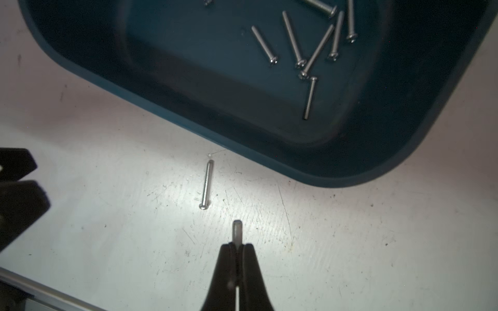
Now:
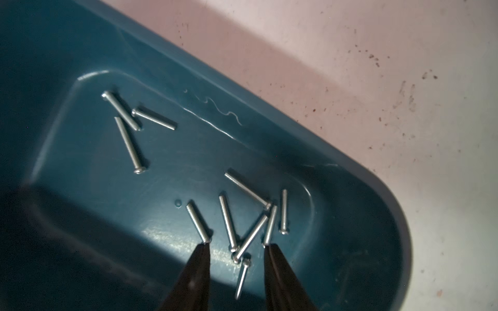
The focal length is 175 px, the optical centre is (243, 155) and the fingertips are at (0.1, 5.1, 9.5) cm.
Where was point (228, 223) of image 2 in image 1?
[292, 37]
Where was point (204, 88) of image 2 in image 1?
out of view
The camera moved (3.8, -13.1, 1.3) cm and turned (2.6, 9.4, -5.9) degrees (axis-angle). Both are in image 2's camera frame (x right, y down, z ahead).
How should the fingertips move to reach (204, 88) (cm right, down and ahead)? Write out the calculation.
Same point in image 1: out of view, so can't triangulate
Depth ~ 8.8 cm
Right of the camera ~ -1.9 cm
Down from the camera ~ -3.2 cm
From the fingertips = (right, down, depth) - fingertips = (-1.9, -3.2, 8.8) - (0.1, 5.1, 9.5) = (-2.0, -8.3, -0.7) cm
Between the fingers? no
